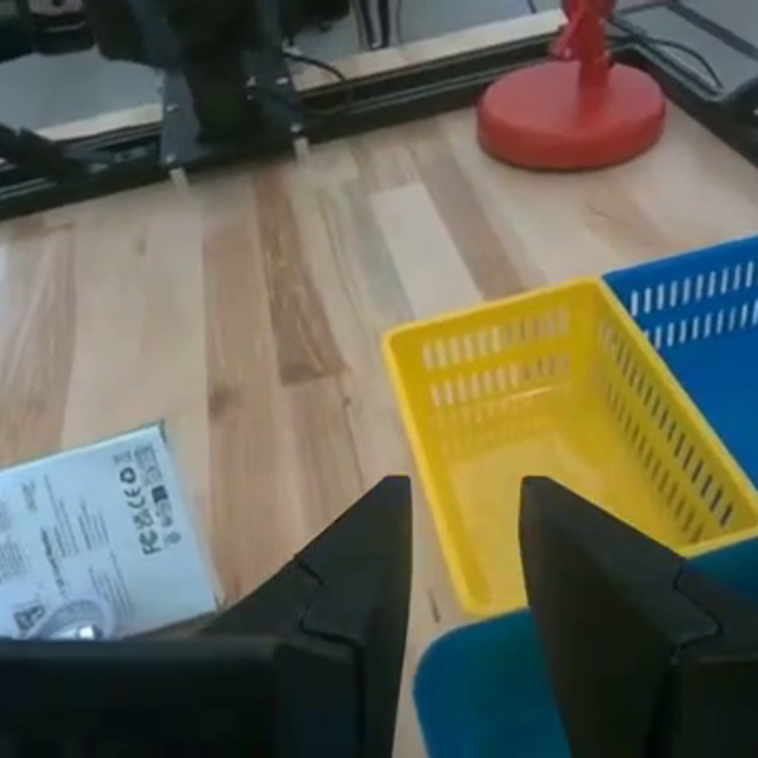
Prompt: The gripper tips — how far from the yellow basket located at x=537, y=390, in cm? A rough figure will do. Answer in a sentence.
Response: The yellow basket located at x=537, y=390 lies roughly 26cm from the fingertips.

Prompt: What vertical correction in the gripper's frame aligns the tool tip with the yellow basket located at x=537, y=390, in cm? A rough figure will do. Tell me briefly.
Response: Move 8cm down.

